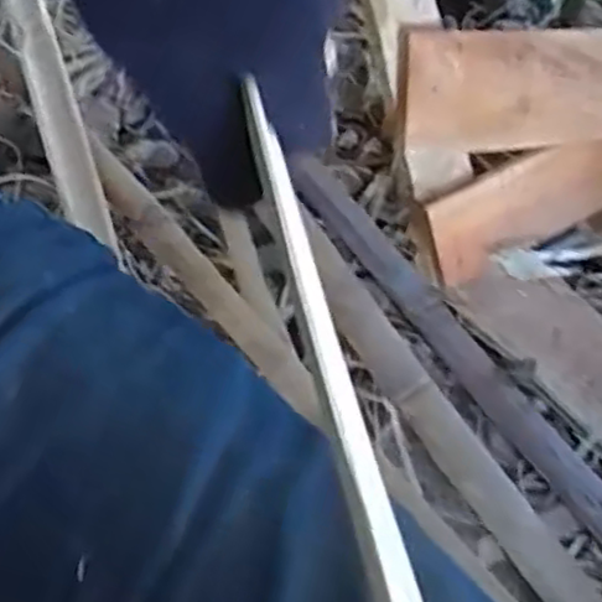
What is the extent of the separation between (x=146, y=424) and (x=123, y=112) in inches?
19.72

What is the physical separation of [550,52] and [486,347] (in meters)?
0.209

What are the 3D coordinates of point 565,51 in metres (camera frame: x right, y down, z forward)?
(0.181, -0.171, 0.552)

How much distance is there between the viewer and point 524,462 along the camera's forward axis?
0.563 metres

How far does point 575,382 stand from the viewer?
576 millimetres

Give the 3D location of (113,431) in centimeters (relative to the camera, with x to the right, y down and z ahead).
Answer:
(-6.0, 4.1, 26.2)

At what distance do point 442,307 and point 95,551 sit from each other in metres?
0.400

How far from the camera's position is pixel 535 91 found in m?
0.557

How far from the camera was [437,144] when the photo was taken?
54.5 cm

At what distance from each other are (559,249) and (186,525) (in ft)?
1.436

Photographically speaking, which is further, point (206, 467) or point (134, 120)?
point (134, 120)

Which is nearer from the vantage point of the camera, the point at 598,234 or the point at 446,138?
the point at 446,138

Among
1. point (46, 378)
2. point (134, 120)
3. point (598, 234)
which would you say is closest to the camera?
point (46, 378)

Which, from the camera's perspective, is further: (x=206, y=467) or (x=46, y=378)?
(x=46, y=378)

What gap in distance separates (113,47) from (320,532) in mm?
145

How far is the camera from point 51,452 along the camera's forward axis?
10.27 inches

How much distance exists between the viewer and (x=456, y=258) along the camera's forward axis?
0.585 m

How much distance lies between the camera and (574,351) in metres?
0.585

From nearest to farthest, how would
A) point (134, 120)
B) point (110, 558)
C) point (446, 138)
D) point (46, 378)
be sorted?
1. point (110, 558)
2. point (46, 378)
3. point (446, 138)
4. point (134, 120)

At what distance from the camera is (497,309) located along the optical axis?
23.49 inches

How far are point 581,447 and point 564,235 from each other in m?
0.161

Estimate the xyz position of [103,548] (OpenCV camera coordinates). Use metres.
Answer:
(-0.057, 0.070, 0.238)

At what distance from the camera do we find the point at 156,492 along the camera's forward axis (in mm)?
245
